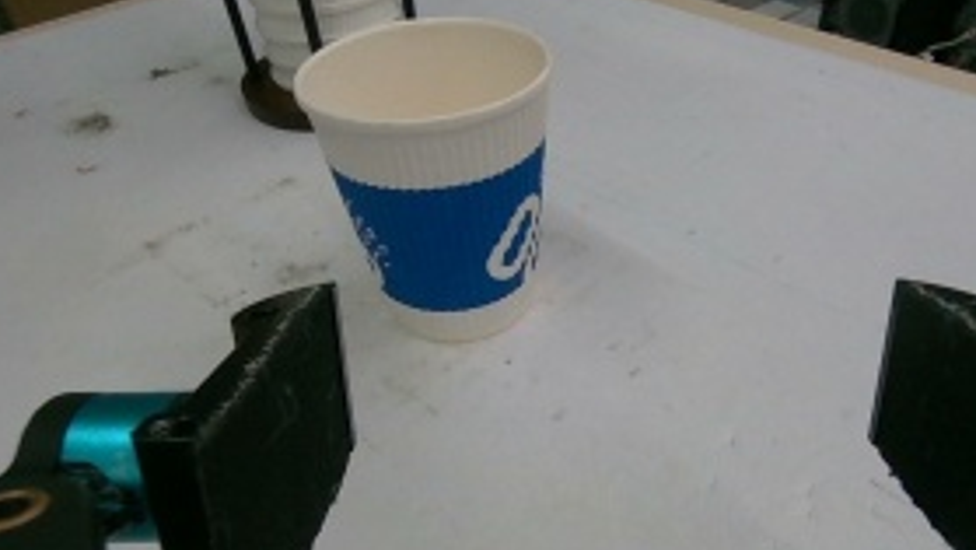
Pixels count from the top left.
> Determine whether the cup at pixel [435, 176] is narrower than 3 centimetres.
No.
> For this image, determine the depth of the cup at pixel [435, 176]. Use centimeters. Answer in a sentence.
It's about 22.1 centimetres away.
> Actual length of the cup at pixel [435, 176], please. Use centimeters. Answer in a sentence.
It's about 10.8 centimetres long.
